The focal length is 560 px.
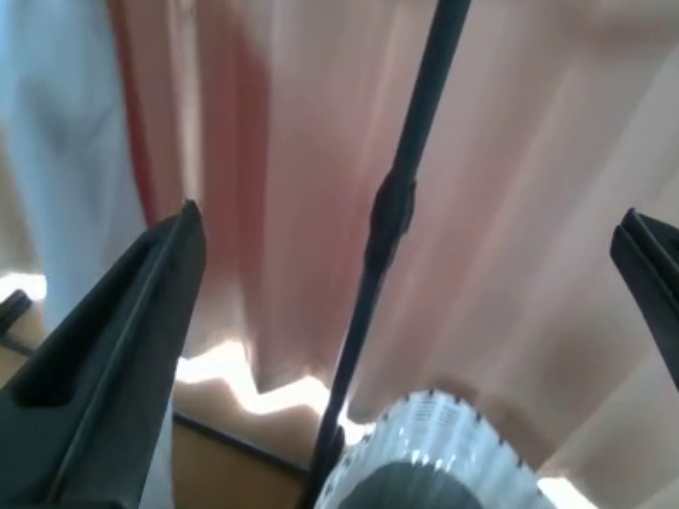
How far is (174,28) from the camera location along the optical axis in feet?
2.156

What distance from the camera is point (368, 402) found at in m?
1.164

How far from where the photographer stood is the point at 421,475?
2.734ft

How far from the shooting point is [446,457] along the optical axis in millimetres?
795

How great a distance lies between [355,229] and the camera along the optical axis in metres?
0.810

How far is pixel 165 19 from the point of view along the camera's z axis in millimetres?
648

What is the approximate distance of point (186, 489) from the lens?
1038mm
